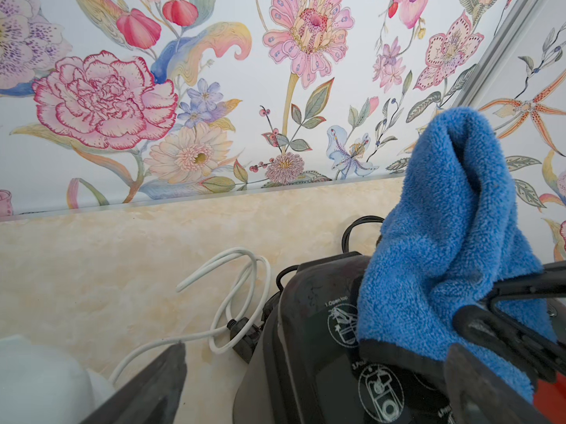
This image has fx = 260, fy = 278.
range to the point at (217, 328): 0.354 m.
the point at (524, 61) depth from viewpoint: 0.525 m.
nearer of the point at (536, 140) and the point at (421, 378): The point at (421, 378).
